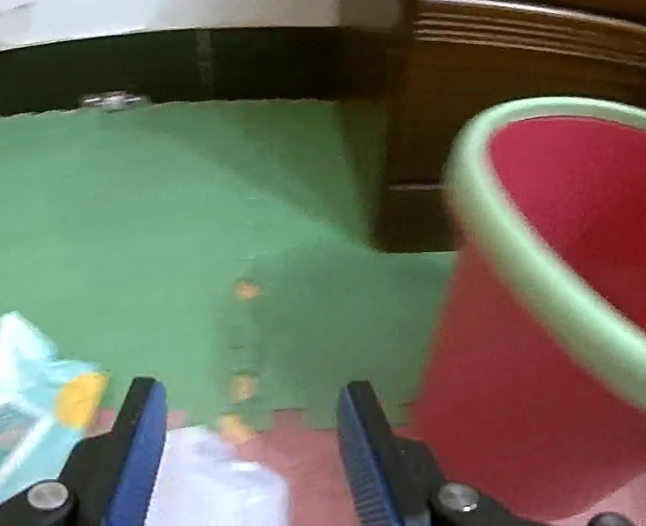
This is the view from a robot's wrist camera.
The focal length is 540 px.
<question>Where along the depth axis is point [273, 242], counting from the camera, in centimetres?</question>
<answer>59.3 centimetres.</answer>
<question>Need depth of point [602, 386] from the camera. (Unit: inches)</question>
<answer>8.7 inches.</answer>
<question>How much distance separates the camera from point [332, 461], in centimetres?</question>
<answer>41.8 centimetres.</answer>
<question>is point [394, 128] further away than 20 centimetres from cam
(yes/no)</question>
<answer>Yes.</answer>
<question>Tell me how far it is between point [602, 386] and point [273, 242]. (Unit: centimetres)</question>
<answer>42.4 centimetres.</answer>
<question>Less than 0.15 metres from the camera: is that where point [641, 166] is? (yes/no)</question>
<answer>No.</answer>
